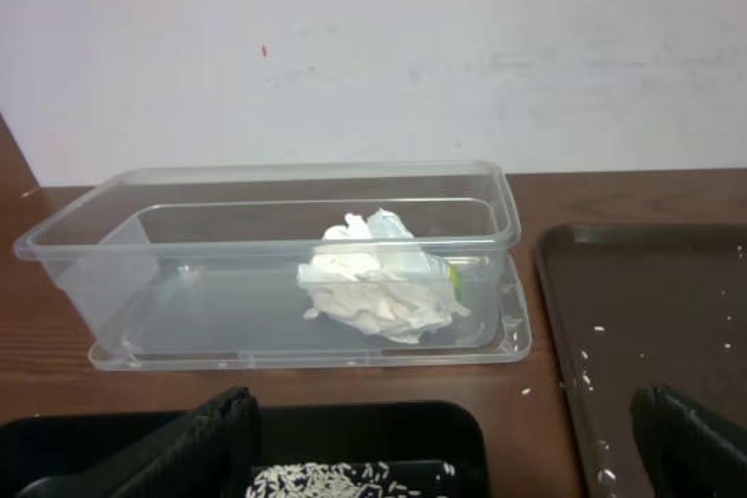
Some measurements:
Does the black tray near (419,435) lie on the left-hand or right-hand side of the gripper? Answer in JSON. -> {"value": "left"}
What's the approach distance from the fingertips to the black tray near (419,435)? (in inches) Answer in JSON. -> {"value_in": 4.3}
